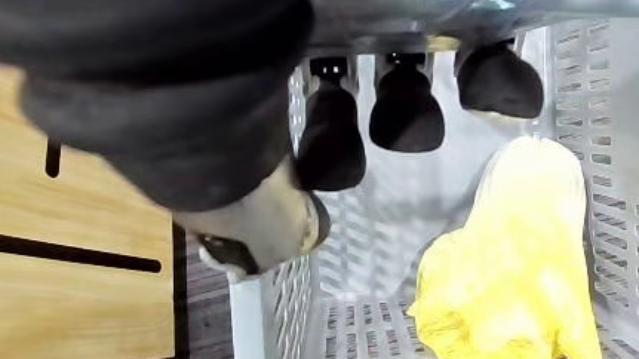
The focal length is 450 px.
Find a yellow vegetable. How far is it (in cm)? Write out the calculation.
Position in the image: (516, 316)
Edges: (419, 282), (584, 261)
Size in the image = sqrt((584 - 419)^2 + (282 - 261)^2) = 166 px
Actual size ≈ 9.7 cm
Depth = focal length * actual size / size in the image = 450 * 9.7 / 166 = 26.3 cm
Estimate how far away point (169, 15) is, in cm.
4.7
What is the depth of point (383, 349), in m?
0.280
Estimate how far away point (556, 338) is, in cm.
24.9
